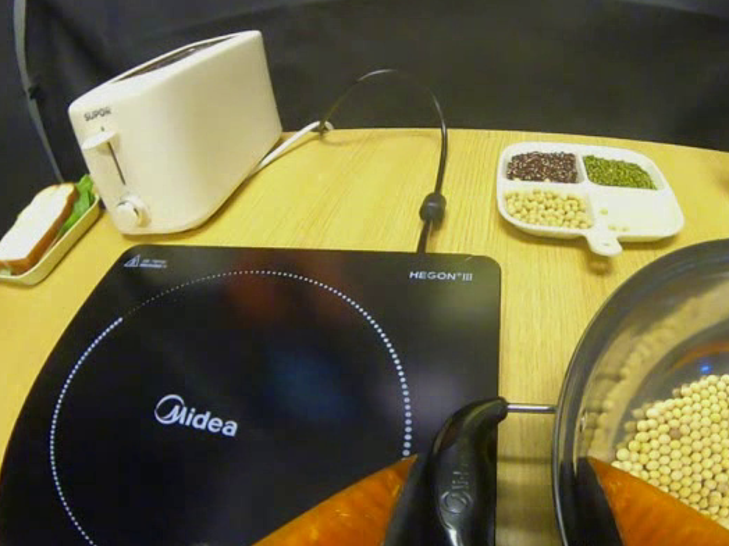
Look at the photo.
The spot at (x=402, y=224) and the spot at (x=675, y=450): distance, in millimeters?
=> About 267 millimeters, straight-line.
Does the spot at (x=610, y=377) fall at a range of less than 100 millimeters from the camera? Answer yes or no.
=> no
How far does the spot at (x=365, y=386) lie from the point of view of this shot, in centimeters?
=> Looks like 19.1 centimeters.
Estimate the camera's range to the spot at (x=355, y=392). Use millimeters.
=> Around 190 millimeters.
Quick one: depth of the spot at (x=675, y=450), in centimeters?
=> The spot at (x=675, y=450) sits about 15.5 centimeters away.
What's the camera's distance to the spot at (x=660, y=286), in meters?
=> Looks like 0.170 meters.
